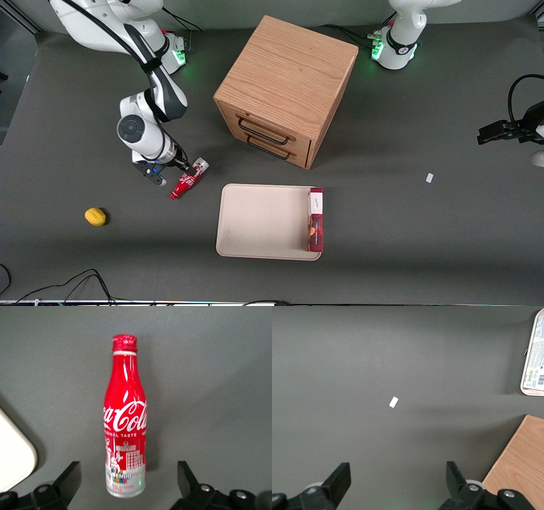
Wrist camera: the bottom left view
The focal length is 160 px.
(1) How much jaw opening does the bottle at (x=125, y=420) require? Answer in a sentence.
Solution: I'd say 4.9 centimetres.
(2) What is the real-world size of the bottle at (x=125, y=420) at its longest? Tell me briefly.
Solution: close to 18.6 centimetres
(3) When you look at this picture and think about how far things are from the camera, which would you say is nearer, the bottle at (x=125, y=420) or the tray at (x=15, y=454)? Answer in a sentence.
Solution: The bottle is nearer the lens.
